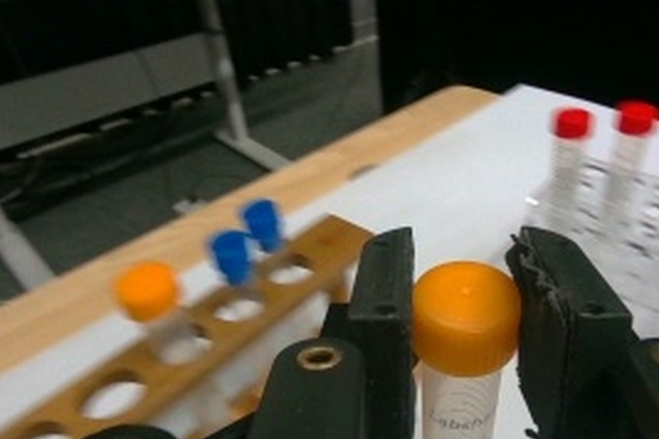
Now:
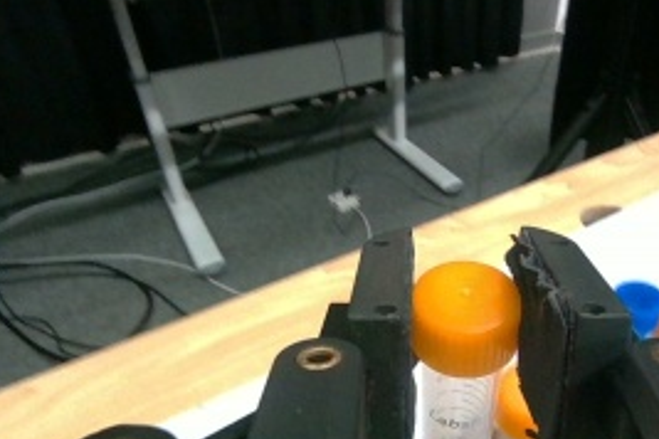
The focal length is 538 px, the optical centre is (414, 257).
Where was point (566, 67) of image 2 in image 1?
[385, 51]
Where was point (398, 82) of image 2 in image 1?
[228, 82]
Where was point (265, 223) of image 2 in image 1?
[107, 243]
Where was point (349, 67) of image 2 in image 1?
[172, 72]
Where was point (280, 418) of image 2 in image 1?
on the gripper
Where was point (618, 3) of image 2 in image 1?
out of view
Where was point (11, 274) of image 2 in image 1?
out of view
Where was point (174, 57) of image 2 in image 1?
out of view
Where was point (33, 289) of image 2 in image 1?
out of view
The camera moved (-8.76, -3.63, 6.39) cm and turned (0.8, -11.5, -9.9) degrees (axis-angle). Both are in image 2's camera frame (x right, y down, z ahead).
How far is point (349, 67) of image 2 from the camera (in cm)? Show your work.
In image 1: (172, 72)
Lens distortion: small
Corrected for the turn = (172, 72) rotated by (-0.8, 11.5, 9.9) degrees = (324, 64)
Parallax in x = 324 - 349 = -25 px
Pixels from centre = 324 - 414 = -90 px
Depth = (focal length * move right - pixels from centre * move ahead) / parallax = (538 * (-8.76) - (-90) * 6.39) / (-25) = (-4712.88 - (-575.1)) / (-25) = -4137.78 / (-25) = 165.5 cm
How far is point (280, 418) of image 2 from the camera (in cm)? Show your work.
In image 1: it moves with the camera, so can't triangulate
Depth ≈ 5.9 cm
